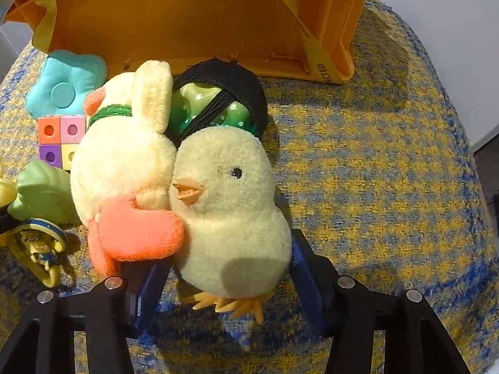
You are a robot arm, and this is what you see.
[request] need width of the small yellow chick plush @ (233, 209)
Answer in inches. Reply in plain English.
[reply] The real width of the small yellow chick plush @ (233, 209) is roughly 1.6 in.
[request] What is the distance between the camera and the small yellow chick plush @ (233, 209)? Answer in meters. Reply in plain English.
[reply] From the viewpoint of this photo, the small yellow chick plush @ (233, 209) is 0.085 m away.
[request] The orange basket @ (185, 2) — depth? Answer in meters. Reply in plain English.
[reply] The estimated depth of the orange basket @ (185, 2) from the camera is 0.131 m.
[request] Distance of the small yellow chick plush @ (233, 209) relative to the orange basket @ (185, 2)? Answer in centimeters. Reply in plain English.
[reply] The distance of the orange basket @ (185, 2) from the small yellow chick plush @ (233, 209) is about 13.7 cm.
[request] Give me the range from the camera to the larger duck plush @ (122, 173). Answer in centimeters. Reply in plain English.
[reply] Looking through the camera, the larger duck plush @ (122, 173) is about 9.6 cm away.
